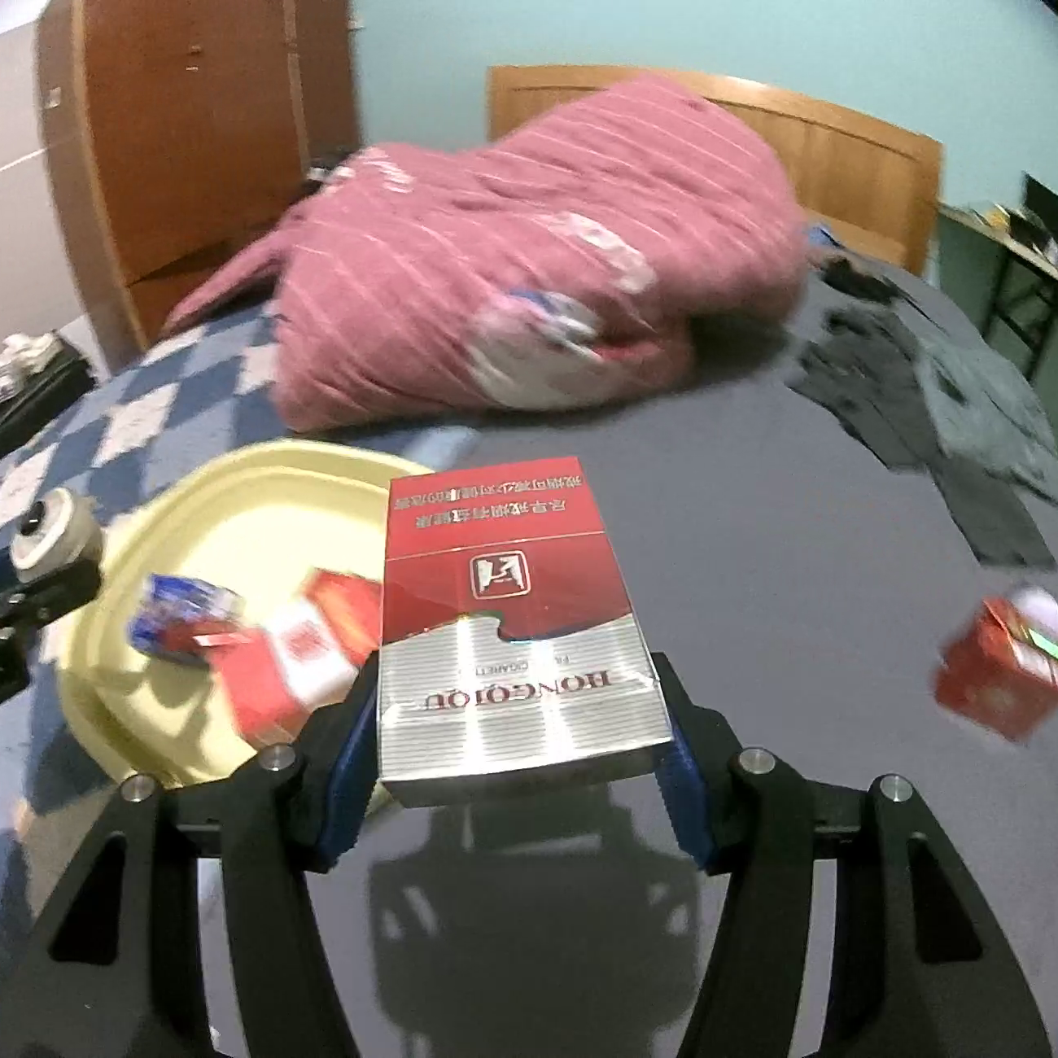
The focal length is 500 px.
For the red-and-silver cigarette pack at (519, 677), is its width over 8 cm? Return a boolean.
false

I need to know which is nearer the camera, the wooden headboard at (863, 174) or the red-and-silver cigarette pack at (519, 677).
It's the red-and-silver cigarette pack.

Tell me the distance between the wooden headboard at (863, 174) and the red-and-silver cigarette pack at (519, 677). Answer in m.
My estimate is 1.680 m.

